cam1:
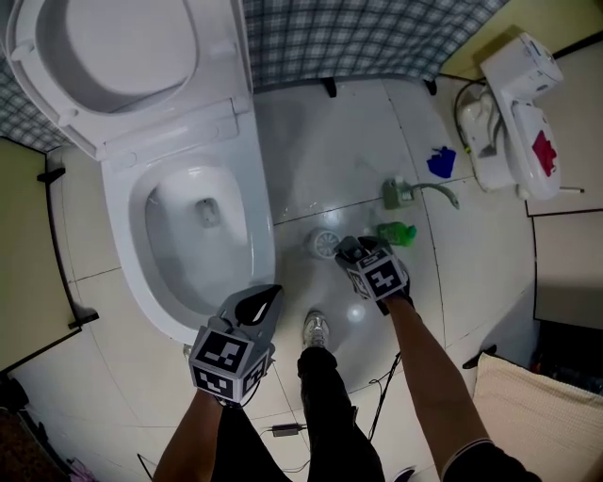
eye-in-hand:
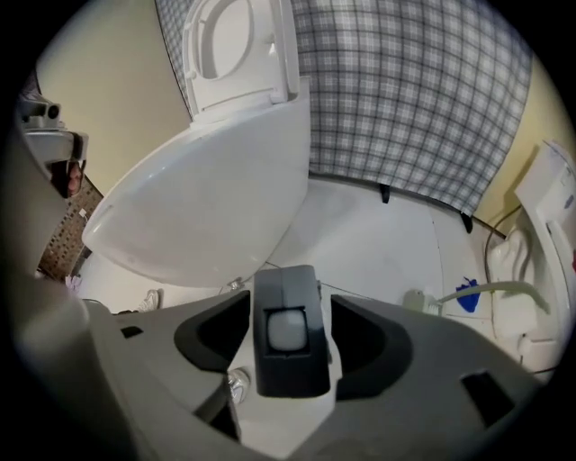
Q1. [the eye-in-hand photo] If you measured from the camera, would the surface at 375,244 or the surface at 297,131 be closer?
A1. the surface at 297,131

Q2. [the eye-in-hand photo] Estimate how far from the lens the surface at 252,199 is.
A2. 289 mm

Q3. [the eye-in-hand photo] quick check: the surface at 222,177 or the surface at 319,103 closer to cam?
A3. the surface at 222,177

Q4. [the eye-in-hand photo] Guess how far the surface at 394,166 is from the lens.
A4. 485 mm

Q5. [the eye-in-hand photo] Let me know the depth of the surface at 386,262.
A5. 430 mm

